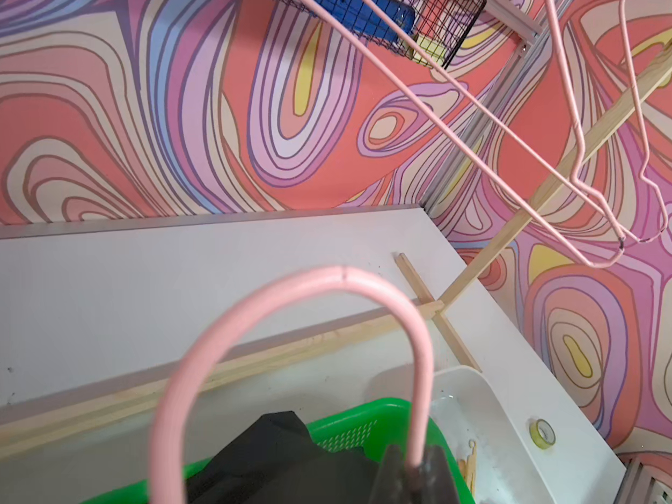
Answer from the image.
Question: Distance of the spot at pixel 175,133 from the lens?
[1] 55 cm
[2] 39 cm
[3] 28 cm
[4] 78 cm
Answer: 1

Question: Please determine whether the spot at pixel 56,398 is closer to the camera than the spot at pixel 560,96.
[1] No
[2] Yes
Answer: 2

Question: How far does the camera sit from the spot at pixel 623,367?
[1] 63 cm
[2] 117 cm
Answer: 1

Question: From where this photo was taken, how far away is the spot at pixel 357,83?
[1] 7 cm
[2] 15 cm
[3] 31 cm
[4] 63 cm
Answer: 4

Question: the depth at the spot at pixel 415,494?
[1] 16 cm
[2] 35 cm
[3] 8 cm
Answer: 3

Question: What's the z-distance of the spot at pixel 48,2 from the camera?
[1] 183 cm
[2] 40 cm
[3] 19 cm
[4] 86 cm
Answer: 2

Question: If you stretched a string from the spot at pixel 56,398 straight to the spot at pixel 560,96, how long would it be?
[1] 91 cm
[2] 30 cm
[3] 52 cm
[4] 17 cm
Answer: 1

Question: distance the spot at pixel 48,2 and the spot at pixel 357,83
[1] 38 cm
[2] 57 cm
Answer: 1

